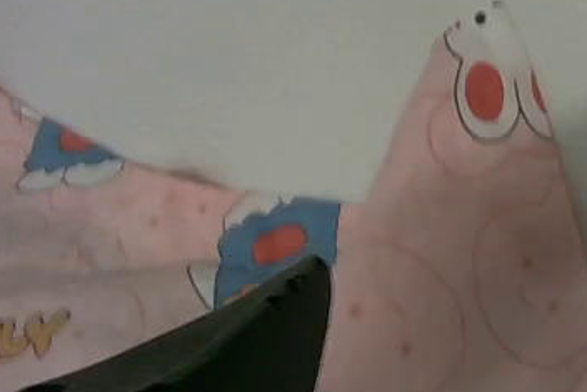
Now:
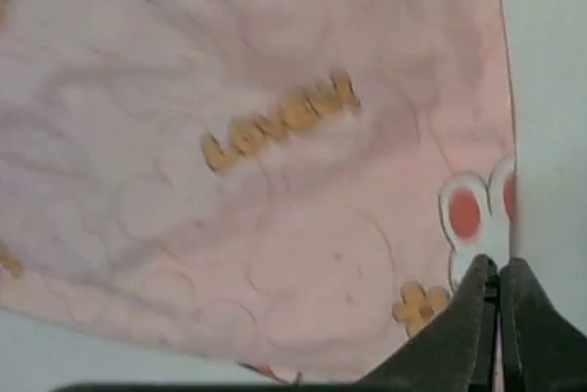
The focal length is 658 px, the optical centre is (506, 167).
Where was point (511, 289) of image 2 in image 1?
on the gripper
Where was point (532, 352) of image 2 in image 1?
on the gripper
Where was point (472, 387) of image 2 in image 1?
on the gripper
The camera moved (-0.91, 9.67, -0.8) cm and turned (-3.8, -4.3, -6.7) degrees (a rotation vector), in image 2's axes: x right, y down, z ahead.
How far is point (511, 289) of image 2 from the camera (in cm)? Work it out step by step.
In image 1: it moves with the camera, so can't triangulate
Depth by eye ≈ 11.8 cm
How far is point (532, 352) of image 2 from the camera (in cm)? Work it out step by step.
In image 1: it moves with the camera, so can't triangulate
Depth by eye ≈ 8.9 cm
